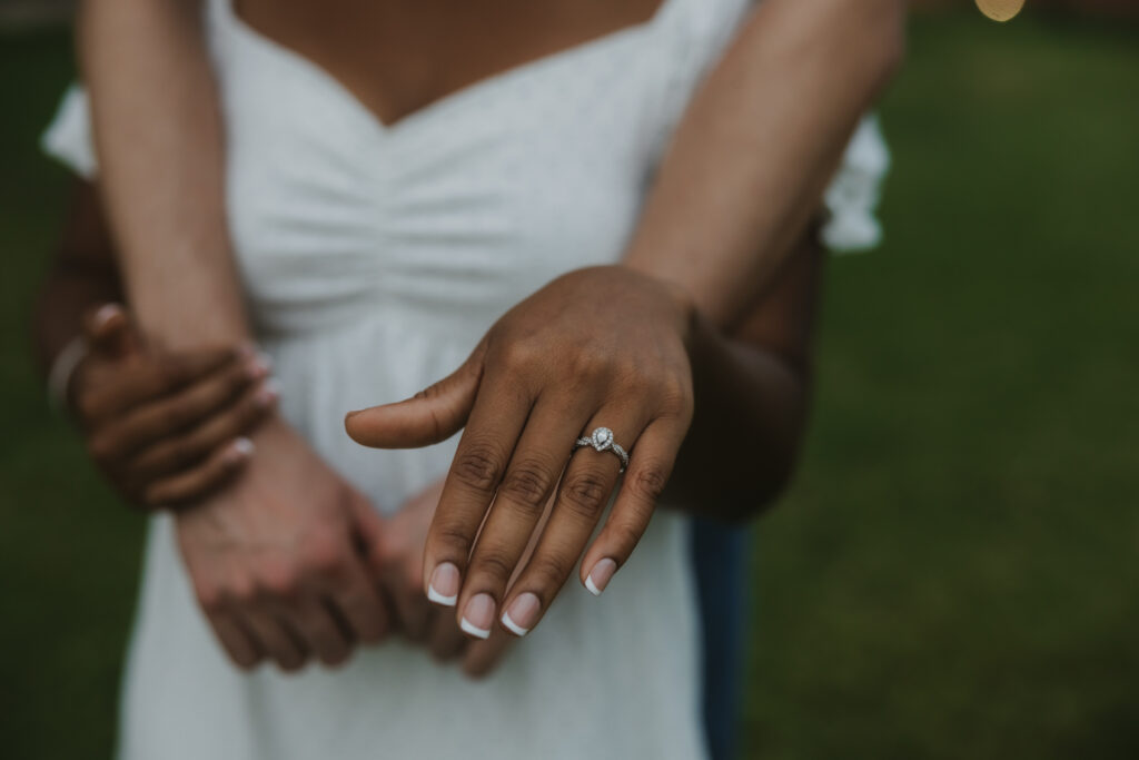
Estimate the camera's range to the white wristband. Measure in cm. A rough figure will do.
101

